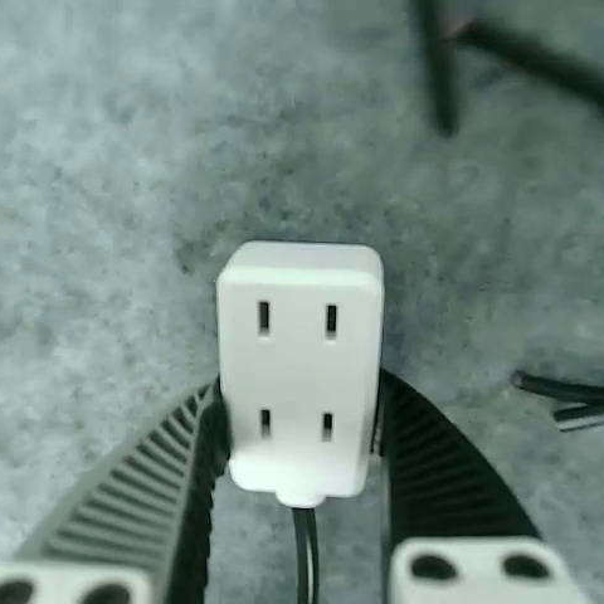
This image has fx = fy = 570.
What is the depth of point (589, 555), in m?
0.159
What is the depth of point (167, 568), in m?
0.074
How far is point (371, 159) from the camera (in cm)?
11.4
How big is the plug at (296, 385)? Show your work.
Actual size ≈ 5.7 cm
Edges: (292, 506), (301, 243)
Apparent size = √((301 - 292)² + (506 - 243)²) = 263 px
